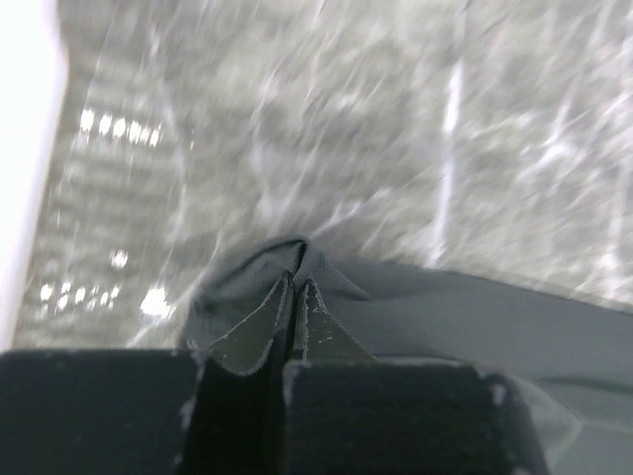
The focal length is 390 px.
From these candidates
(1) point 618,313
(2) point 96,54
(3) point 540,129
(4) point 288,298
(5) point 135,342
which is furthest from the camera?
(1) point 618,313

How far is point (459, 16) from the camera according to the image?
0.172m

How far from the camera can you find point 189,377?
3.4cm

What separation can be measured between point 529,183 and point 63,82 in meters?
0.214

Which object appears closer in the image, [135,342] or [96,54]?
[96,54]

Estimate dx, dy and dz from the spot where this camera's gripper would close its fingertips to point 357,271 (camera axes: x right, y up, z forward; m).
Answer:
(0.026, 0.002, 0.038)

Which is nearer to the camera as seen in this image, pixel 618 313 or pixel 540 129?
pixel 540 129

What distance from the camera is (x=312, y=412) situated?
0.101 feet

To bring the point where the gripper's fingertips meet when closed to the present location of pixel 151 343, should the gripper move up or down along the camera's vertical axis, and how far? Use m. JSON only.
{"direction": "down", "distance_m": 0.029}

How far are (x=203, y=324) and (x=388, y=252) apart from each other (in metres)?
0.093

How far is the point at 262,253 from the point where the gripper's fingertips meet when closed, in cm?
3.3

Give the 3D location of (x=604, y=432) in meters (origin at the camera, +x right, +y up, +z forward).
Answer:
(0.184, -0.122, 0.243)

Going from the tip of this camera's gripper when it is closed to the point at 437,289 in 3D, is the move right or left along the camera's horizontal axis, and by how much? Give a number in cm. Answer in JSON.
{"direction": "right", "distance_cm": 7.0}

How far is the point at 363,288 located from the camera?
192 millimetres

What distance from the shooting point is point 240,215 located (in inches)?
6.68

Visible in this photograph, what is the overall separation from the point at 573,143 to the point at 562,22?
5.9 cm

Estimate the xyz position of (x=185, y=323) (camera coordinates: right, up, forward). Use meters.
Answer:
(-0.059, -0.038, 0.174)

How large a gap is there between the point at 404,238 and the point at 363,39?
0.301ft

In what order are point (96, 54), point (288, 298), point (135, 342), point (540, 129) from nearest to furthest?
point (288, 298) → point (96, 54) → point (135, 342) → point (540, 129)

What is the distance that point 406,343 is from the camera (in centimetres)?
20.4

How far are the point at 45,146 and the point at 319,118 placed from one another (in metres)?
0.110

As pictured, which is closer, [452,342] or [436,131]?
[436,131]

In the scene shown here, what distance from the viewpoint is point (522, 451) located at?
0.029 metres

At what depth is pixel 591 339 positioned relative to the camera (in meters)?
0.229

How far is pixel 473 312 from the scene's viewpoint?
20.9cm

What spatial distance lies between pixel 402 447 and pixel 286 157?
15.0cm

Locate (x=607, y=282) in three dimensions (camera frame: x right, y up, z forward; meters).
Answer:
(0.170, -0.025, 0.223)
